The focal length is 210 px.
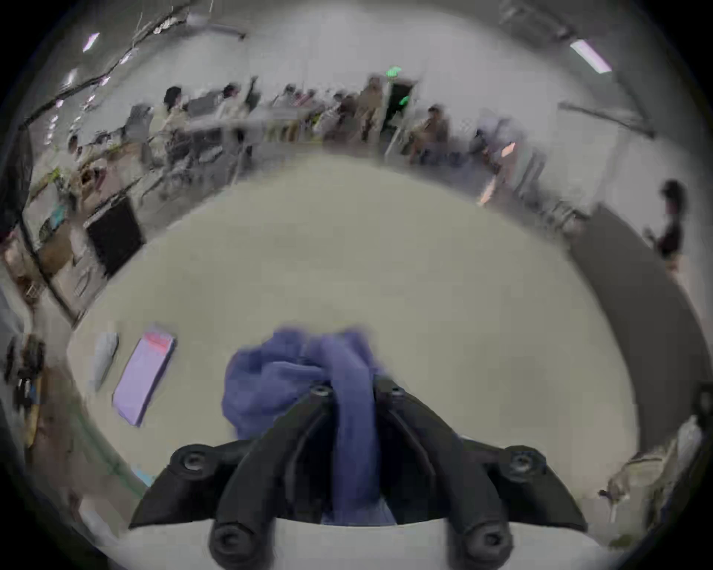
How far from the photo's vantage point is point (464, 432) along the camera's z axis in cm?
25.6

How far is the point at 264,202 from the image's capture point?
0.574m

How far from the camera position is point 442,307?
0.424 meters

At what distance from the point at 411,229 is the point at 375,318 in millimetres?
360

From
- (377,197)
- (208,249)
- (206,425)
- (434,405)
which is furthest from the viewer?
(377,197)

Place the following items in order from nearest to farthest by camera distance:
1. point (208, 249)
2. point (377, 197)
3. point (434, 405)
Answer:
1. point (434, 405)
2. point (208, 249)
3. point (377, 197)

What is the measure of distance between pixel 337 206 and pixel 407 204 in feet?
0.965

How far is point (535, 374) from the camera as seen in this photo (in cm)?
34.2

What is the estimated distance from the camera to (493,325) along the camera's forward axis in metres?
0.419

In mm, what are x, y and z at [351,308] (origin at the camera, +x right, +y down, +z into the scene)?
(-9, 41, 377)

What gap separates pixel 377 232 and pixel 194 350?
501mm

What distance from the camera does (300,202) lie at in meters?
0.606

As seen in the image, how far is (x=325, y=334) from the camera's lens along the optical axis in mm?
332

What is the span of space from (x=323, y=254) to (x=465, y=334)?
34.6 cm

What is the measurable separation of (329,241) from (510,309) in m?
0.504

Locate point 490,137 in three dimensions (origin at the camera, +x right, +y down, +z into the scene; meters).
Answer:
(4.287, -4.770, 4.775)

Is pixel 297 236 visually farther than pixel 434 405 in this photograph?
Yes

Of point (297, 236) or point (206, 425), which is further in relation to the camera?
point (297, 236)

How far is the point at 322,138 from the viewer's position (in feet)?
12.007

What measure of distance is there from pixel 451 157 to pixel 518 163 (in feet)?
6.748

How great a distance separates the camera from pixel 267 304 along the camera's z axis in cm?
34.6

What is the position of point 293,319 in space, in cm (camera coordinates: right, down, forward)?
(-10.5, 5.6, 33.7)

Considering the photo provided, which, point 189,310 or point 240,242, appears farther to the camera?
point 240,242
